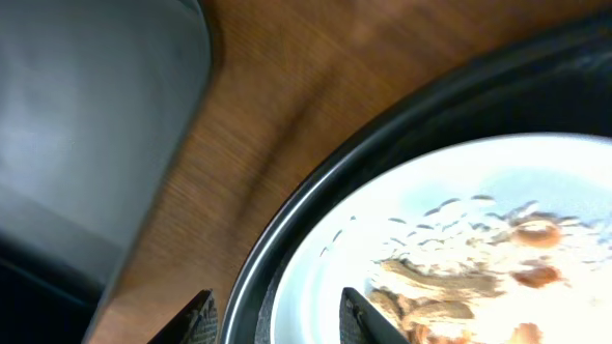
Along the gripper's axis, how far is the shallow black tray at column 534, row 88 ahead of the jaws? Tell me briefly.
0.050 m ahead.

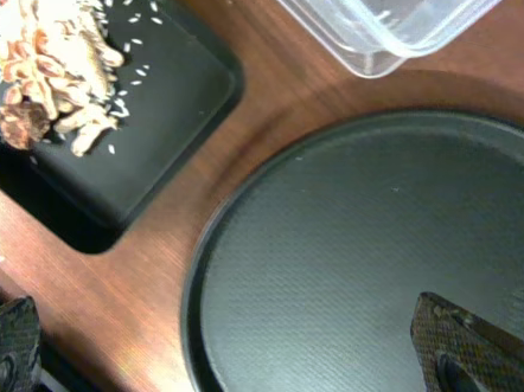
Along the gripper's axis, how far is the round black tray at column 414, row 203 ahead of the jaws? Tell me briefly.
0.197 m ahead.

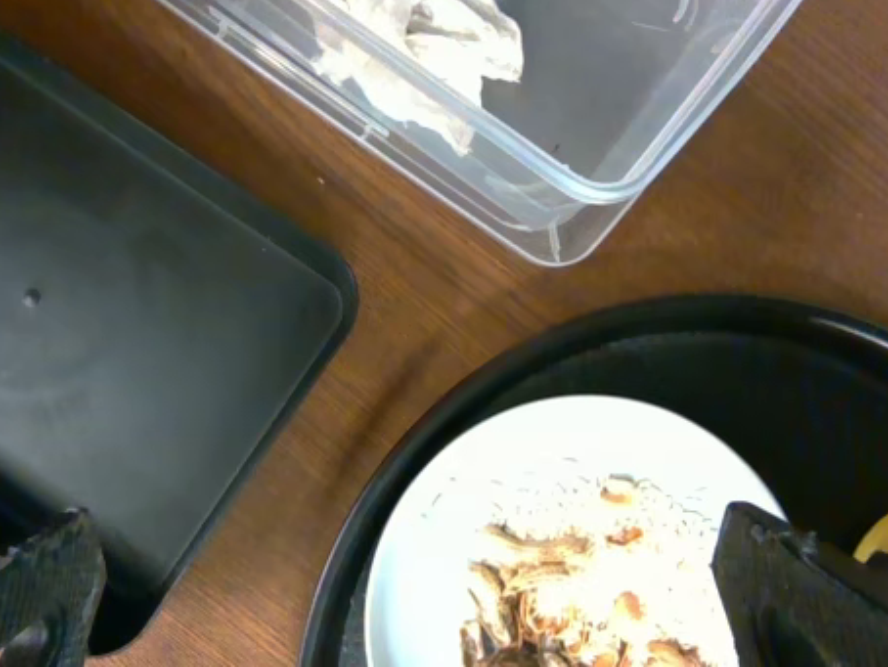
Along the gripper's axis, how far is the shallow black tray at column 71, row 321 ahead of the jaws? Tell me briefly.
0.187 m ahead.

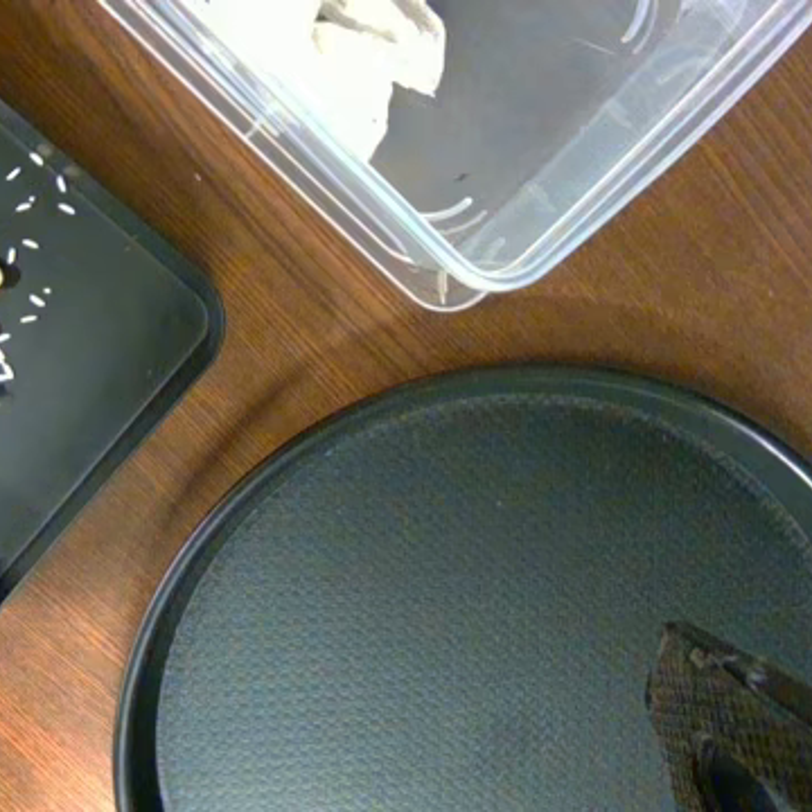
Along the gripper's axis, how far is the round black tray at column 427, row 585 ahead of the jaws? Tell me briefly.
0.193 m ahead.

